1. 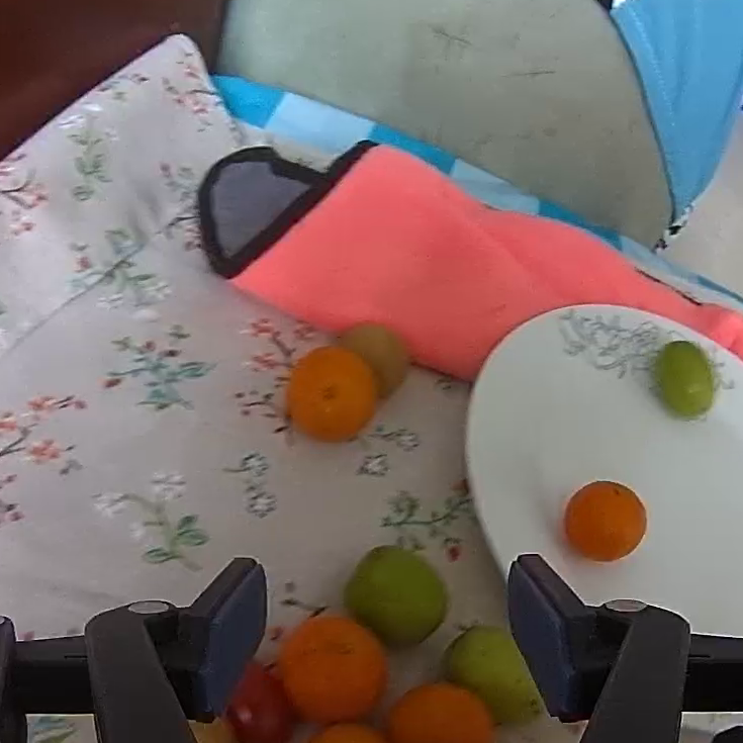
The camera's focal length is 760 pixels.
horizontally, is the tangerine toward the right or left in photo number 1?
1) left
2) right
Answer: 2
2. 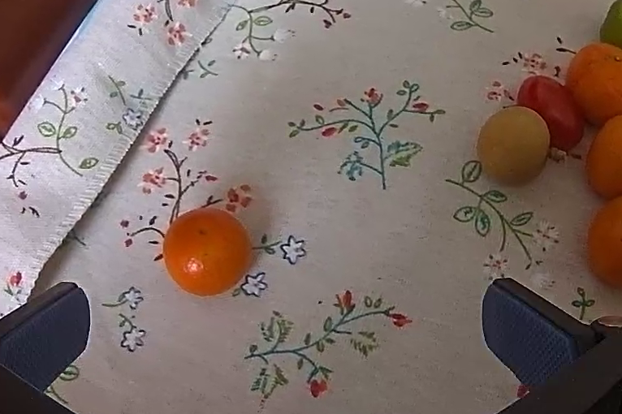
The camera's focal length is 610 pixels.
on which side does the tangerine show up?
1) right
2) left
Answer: 2
